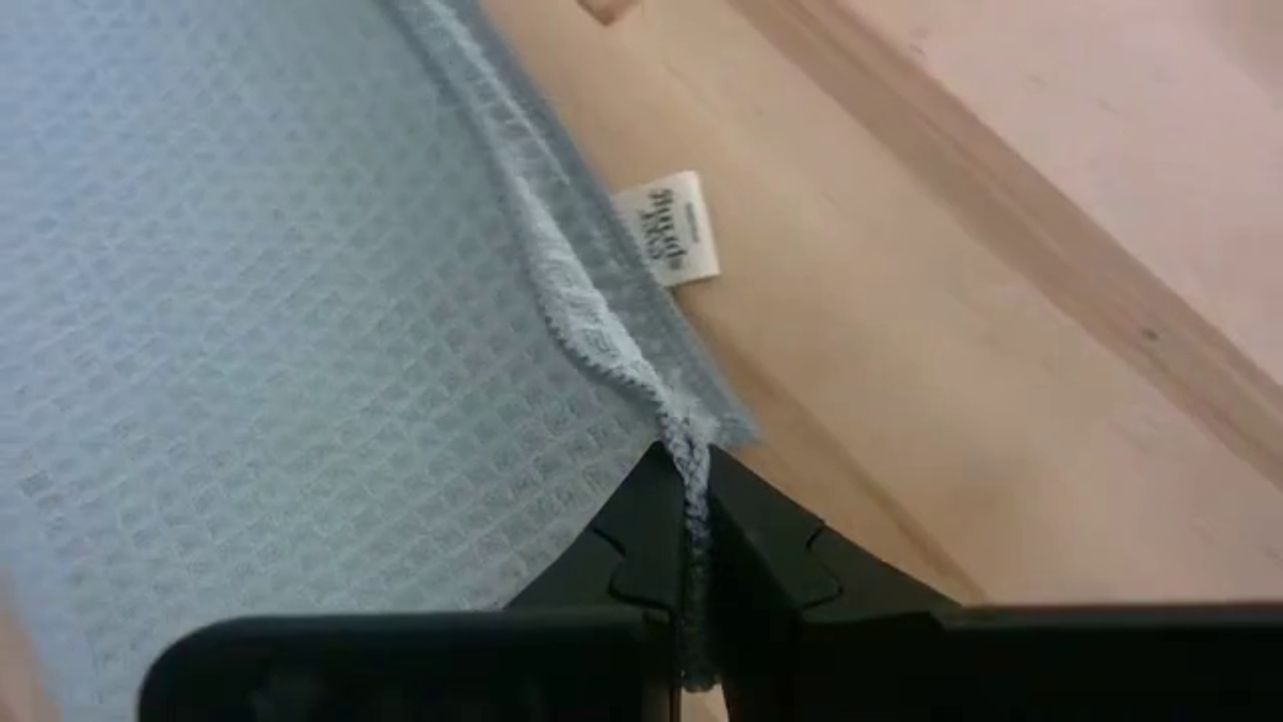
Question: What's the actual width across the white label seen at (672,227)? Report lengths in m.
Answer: 0.018

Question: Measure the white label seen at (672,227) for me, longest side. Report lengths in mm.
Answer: 25

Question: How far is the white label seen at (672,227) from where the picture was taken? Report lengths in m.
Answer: 0.152

